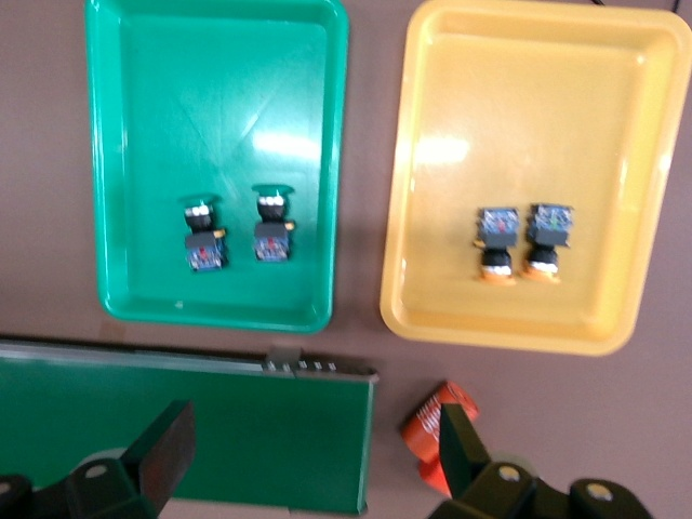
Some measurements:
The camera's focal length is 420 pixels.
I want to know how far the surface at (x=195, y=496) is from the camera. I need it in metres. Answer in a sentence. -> Looking through the camera, the surface at (x=195, y=496) is about 0.436m away.
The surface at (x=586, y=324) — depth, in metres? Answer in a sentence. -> The distance between the lens and the surface at (x=586, y=324) is 0.460m.
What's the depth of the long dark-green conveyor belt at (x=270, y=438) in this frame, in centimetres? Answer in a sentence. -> In this image, the depth of the long dark-green conveyor belt at (x=270, y=438) is roughly 42.4cm.
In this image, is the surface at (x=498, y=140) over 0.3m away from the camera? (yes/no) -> yes
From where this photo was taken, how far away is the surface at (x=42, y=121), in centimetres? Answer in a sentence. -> The camera is separated from the surface at (x=42, y=121) by 44.0cm.
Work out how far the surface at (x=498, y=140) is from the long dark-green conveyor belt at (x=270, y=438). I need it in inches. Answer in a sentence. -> In the real scene, the surface at (x=498, y=140) and the long dark-green conveyor belt at (x=270, y=438) are separated by 15.1in, point to point.
